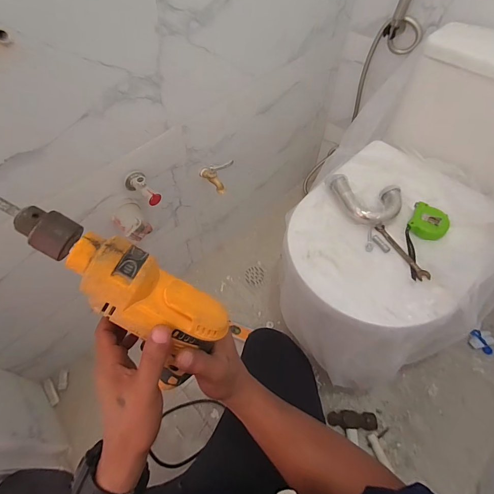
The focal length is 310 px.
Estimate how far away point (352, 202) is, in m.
0.643
